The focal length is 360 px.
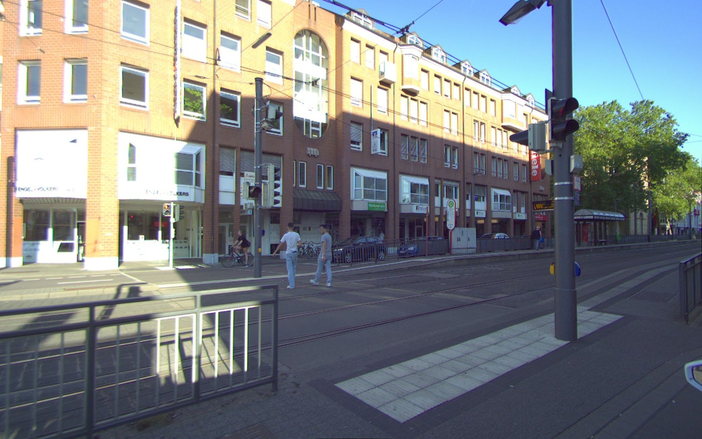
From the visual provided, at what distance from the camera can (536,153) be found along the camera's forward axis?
5338 mm

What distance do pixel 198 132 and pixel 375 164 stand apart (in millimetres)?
13449

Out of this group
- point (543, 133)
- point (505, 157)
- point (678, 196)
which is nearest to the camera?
point (543, 133)

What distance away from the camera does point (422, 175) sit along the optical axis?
3277 cm

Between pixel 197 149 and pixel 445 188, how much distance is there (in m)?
25.3

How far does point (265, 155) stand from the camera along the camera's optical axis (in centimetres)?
2299

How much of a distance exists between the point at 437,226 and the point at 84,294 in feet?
96.2

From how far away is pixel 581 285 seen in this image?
892 centimetres

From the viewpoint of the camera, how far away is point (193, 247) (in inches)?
928

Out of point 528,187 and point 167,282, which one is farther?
point 528,187

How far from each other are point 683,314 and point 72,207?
28651 mm

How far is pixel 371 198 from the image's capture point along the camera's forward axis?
27697 mm

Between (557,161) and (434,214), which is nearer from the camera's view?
(557,161)

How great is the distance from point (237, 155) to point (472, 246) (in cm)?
1471

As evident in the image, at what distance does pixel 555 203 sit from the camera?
16.4 ft

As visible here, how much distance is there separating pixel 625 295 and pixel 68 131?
22.5 meters

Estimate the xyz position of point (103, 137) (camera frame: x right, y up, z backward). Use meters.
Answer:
(-12.07, 3.92, -17.35)

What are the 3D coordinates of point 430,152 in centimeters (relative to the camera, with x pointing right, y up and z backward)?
(705, 622, -3316)

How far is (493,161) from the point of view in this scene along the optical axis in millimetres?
40591

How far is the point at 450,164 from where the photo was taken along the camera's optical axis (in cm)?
3591

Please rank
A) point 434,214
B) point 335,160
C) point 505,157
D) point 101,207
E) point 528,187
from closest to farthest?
point 101,207, point 335,160, point 434,214, point 505,157, point 528,187

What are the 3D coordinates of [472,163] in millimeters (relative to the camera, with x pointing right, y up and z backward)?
(12605, 5962, -38140)

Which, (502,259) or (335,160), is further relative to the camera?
(335,160)
